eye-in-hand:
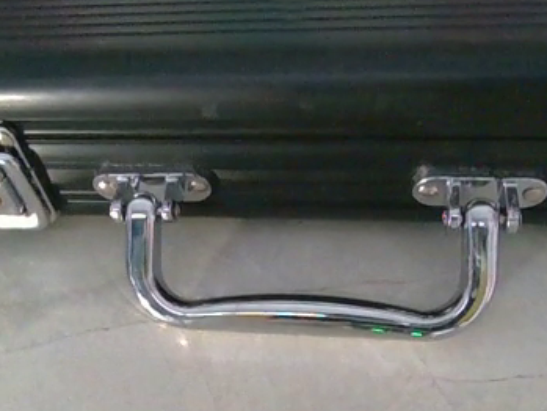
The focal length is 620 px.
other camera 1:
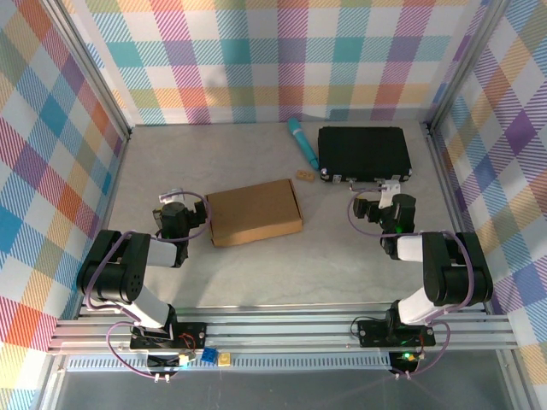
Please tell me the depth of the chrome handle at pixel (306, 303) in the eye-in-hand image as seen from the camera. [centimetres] 17.5
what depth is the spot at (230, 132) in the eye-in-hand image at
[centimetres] 16.7
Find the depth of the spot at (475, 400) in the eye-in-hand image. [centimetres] 15.9
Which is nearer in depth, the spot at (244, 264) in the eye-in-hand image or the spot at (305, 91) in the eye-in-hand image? spot at (305, 91) in the eye-in-hand image
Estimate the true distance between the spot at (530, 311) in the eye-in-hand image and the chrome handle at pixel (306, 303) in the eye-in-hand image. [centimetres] 6.5
